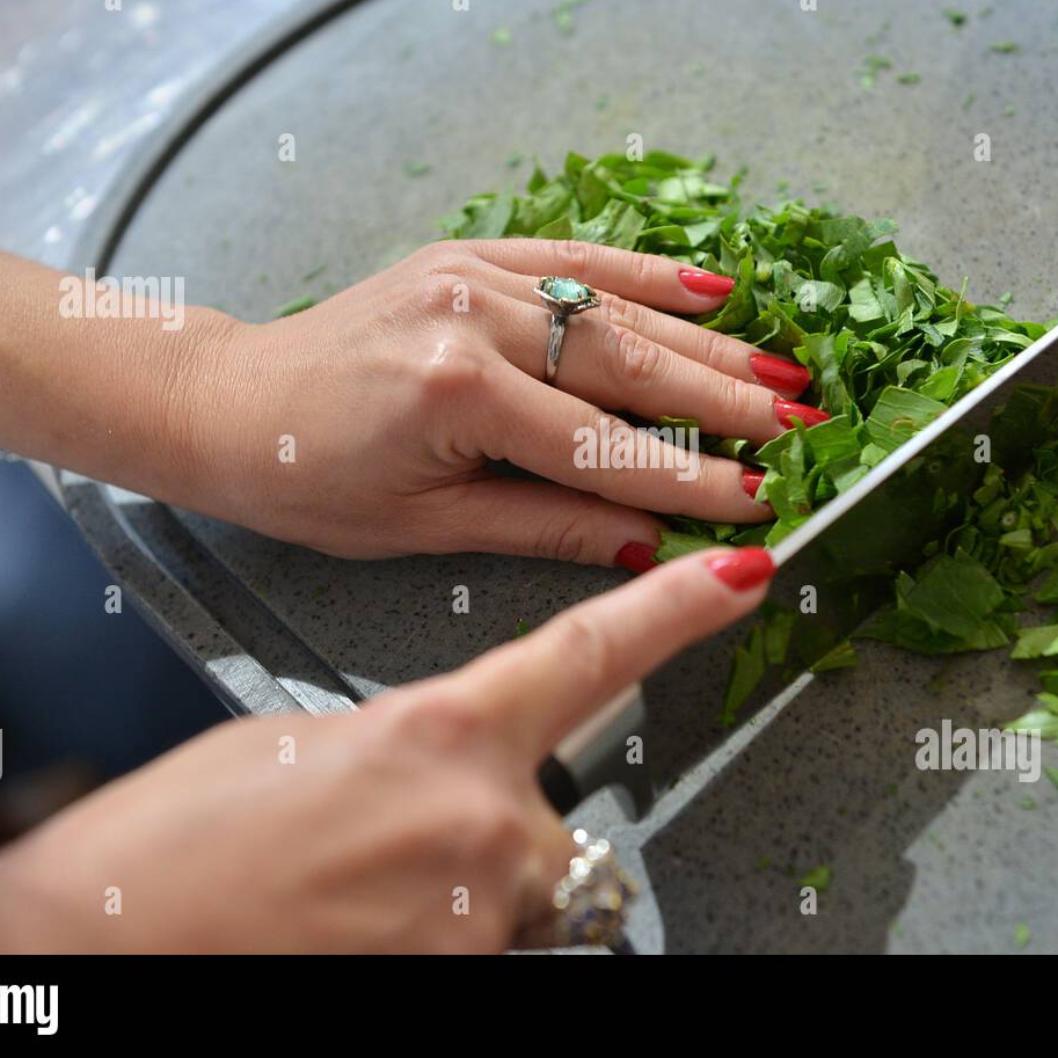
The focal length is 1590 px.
Measured from the camera, is the chef's knife at 909,484 farther than pixel 354,111? True or false?
=> false
Compute the depth of the silver ring with turquoise stone at 561,309 in camera coordinates. Answer in inches.
=> roughly 16.2 in
Give me the depth of the stainless steel blade at 1053,362. Answer in inches.
=> roughly 15.6 in
Is the green leaf pile farther from the camera than the sparkly crystal ring at 586,902, or is it the other way around?
=> the green leaf pile
Find the depth of pixel 439,579. Answer in inches.
=> roughly 17.0 in
Let me know the depth of pixel 672,28. Answer in inches.
=> roughly 21.8 in
Tell me the distance from the viewpoint to pixel 810,176. Answer in inches.
=> roughly 19.4 in
